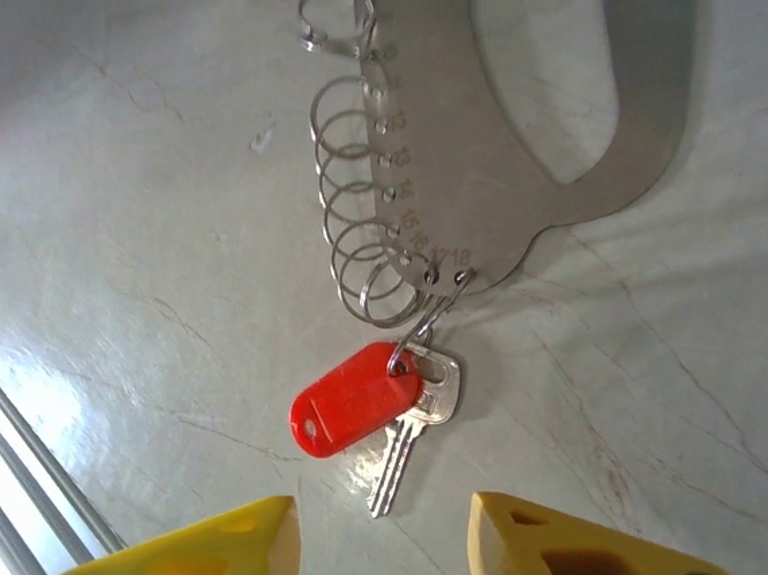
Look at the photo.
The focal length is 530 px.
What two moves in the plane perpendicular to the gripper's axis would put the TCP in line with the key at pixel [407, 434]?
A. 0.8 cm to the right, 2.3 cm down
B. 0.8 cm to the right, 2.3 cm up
A. 0.8 cm to the right, 2.3 cm down
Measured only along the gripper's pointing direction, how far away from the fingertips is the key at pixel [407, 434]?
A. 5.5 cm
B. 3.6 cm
A. 5.5 cm
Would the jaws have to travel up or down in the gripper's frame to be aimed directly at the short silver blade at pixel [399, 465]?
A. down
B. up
A. down
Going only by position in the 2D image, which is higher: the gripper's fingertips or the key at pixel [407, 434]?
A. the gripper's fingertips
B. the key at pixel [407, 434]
B. the key at pixel [407, 434]
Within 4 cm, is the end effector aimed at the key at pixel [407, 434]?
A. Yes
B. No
A. Yes
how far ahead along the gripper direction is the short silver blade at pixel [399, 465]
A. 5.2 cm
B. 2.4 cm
A. 5.2 cm
